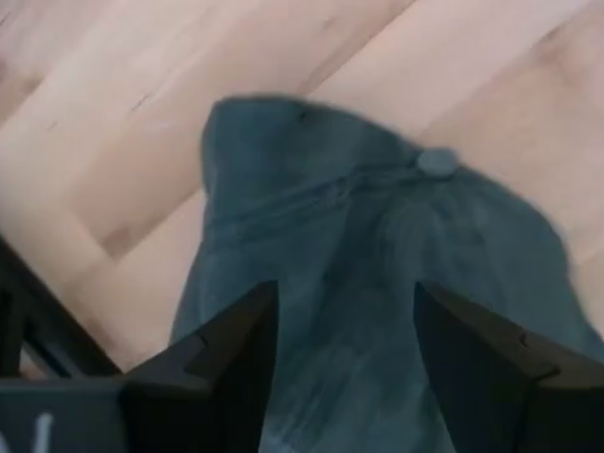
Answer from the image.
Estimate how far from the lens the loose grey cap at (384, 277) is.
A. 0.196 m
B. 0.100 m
A
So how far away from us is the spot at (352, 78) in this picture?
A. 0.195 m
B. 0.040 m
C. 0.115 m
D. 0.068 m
A
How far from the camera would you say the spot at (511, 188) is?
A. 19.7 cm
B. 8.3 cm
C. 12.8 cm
A
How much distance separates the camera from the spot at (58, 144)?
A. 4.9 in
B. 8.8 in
B
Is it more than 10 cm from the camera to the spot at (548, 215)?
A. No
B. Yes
B
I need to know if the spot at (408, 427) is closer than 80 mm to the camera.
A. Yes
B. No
B
